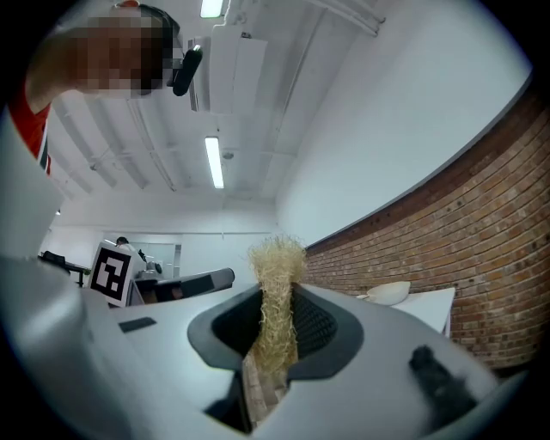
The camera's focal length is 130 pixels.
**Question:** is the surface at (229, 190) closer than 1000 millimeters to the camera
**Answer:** No

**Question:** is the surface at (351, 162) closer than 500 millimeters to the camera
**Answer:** No

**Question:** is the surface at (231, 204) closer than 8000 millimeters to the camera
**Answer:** Yes

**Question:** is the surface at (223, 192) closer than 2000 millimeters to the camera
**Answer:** No

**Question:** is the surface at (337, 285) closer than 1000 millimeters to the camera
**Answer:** No

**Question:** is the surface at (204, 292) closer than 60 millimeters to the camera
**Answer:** No

